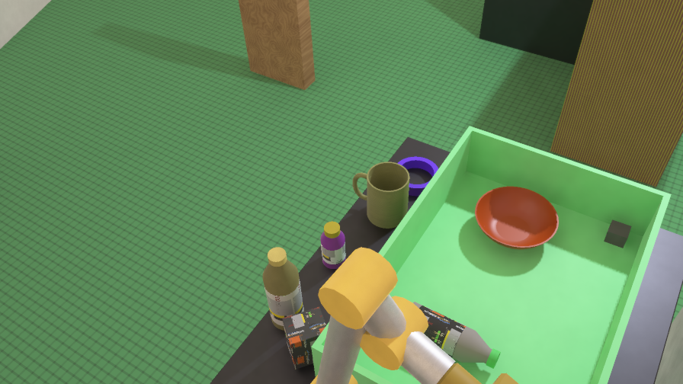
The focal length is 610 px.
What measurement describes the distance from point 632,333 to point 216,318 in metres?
1.347

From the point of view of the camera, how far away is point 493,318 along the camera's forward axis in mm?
1086

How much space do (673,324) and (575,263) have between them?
38.6 cm

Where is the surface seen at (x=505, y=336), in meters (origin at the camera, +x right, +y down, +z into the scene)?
(0.286, 0.253, 1.061)

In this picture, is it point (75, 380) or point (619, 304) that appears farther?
point (75, 380)

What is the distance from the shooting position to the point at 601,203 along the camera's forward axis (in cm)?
120.6

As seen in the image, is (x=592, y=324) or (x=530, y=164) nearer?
(x=592, y=324)

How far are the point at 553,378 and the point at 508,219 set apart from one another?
0.347 metres

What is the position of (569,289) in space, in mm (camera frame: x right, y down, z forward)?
(423, 180, 1124)

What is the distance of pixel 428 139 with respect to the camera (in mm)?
2608

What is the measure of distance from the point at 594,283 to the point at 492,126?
5.244ft

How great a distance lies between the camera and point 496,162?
1285mm

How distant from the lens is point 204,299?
6.814 feet

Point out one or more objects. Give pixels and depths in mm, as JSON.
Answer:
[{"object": "bowl", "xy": [516, 217], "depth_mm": 1244}, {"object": "block", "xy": [617, 234], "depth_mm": 1171}, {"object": "bottle", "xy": [332, 245], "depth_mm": 1129}]

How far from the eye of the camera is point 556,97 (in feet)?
9.106

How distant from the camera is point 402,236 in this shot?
1100mm

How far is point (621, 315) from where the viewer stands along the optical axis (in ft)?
3.135

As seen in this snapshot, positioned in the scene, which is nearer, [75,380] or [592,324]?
[592,324]
